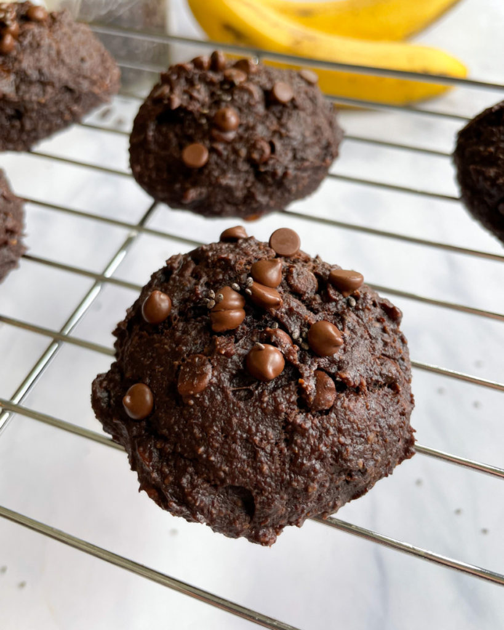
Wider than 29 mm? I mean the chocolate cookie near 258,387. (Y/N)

Y.

